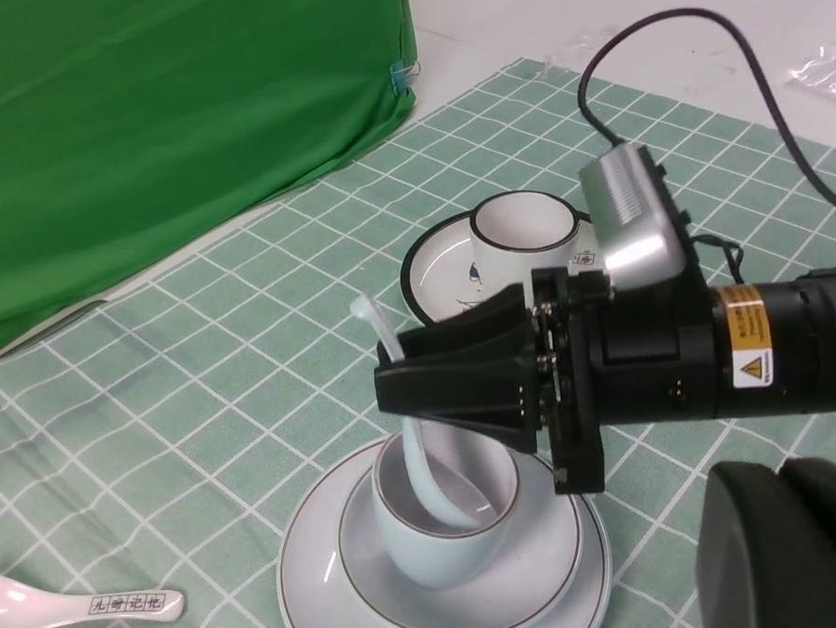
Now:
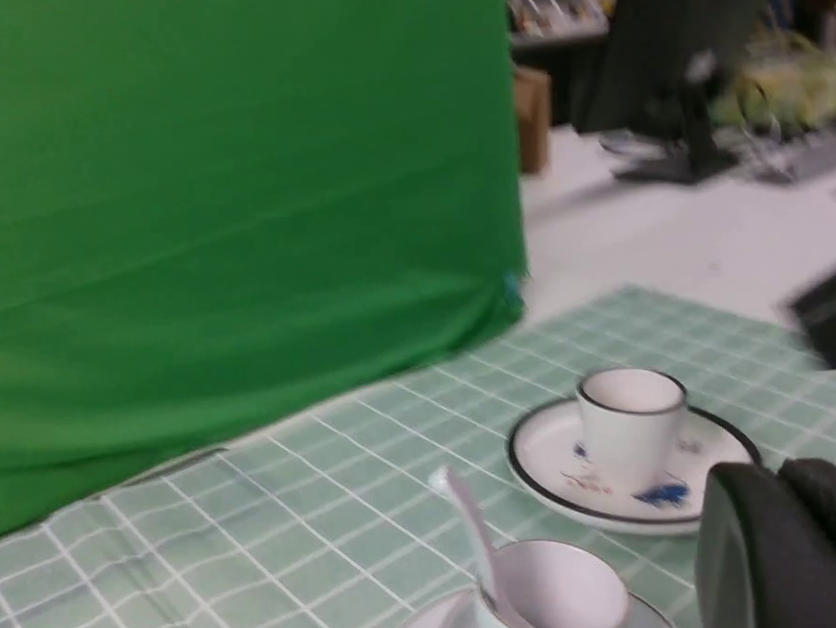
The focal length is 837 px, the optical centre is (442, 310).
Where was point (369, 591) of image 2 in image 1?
[273, 451]
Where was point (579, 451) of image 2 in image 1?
[474, 273]
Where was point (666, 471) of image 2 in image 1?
hidden
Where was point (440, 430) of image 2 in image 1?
[331, 258]
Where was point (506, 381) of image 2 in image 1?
[396, 191]
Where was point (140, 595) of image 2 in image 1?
[38, 484]
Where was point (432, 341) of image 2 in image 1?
[317, 152]
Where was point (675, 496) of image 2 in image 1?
hidden
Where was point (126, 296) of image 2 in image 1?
out of view
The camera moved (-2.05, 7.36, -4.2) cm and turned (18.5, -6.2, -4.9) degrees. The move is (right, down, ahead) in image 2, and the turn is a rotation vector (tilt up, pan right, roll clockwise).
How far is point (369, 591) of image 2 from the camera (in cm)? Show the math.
Match in image 1: (273, 451)
Lens distortion: small
Corrected for the turn = (273, 451) rotated by (-18.5, 6.2, 4.9) degrees = (328, 737)
Parallax in y = 737 − 591 = 146 px
Pixels from centre = 737 − 310 = 427 px
Depth = (focal length × move down − pixels from centre × move ahead) / parallax = (837 × 7.36 − 427 × (-4.2)) / 146 = (6160.32 − (-1793.4)) / 146 = 7953.72 / 146 = 54.5 cm
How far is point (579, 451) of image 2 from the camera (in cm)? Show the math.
Match in image 1: (474, 273)
Lens distortion: small
Corrected for the turn = (474, 273) rotated by (-18.5, 6.2, 4.9) degrees = (560, 558)
Parallax in y = 558 − 451 = 107 px
Pixels from centre = 558 − 310 = 248 px
Depth = (focal length × move down − pixels from centre × move ahead) / parallax = (837 × 7.36 − 248 × (-4.2)) / 107 = (6160.32 − (-1041.6)) / 107 = 7201.92 / 107 = 67.3 cm
